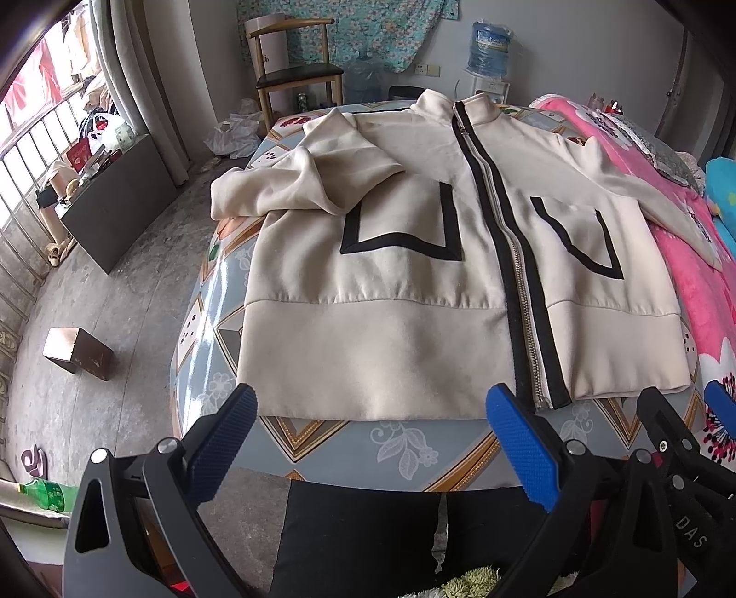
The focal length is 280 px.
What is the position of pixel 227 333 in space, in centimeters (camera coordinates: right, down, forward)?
(-12.3, 2.0, 22.5)

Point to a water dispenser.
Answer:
(487, 55)

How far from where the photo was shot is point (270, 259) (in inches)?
9.16

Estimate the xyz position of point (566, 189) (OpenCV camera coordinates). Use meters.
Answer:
(0.251, -0.152, 0.270)

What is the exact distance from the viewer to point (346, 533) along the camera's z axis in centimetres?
19.3

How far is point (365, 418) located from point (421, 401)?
0.130ft

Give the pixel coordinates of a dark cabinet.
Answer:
[120, 202]

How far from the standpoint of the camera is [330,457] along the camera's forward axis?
0.178 meters

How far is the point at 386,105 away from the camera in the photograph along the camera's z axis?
0.483m

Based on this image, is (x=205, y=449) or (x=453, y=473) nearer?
(x=205, y=449)

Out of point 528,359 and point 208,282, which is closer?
point 528,359

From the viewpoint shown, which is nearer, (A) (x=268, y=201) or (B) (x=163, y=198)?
(A) (x=268, y=201)

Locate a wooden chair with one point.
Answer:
[294, 69]

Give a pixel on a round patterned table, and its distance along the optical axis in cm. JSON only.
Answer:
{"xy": [391, 446], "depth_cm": 18.0}

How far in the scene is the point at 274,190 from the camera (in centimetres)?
26.3

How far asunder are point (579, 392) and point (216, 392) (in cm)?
29.1

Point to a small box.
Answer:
(77, 354)

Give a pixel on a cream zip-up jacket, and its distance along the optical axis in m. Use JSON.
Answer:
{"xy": [414, 285], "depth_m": 0.212}

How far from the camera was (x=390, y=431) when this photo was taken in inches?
7.27

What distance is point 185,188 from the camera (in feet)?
3.865

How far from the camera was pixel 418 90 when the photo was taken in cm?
132.1

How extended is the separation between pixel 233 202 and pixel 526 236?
30.8cm

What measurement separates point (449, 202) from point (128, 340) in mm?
1094
